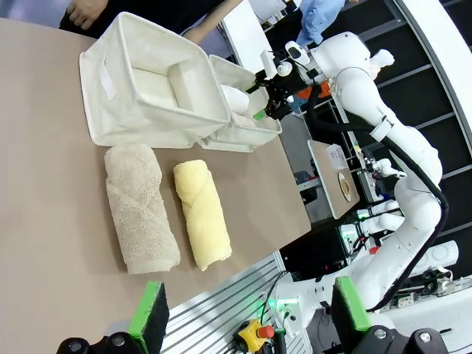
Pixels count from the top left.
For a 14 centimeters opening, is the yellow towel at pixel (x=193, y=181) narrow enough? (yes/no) Yes
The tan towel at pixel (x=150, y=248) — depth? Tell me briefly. Roughly 42.2 centimeters from the viewpoint.
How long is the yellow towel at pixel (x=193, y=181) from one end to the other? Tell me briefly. Somewhere around 20.4 centimeters.
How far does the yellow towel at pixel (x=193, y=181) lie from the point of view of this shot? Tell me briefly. Approximately 58.6 centimeters.
